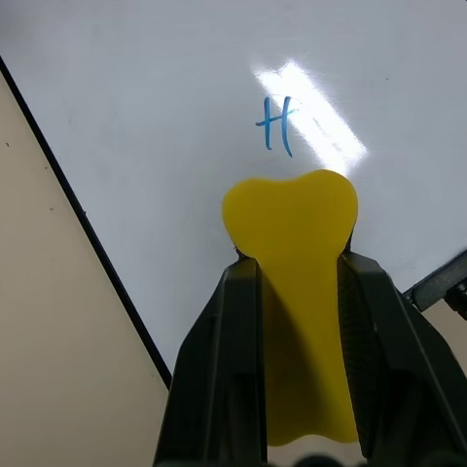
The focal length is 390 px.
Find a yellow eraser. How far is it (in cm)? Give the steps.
Position in the image: (294, 233)
Endpoints: (288, 179), (299, 437)
Size in pixels = √((299 - 288)² + (437 - 179)²) = 258 px
Real size ≈ 6.3 cm
Depth = focal length × real size / size in pixels = 390 × 6.3 / 258 = 9.5 cm
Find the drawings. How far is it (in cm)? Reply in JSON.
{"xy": [275, 125], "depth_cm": 15.5}
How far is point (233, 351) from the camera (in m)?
0.07
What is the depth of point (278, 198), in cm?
9.7
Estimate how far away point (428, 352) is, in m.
0.06
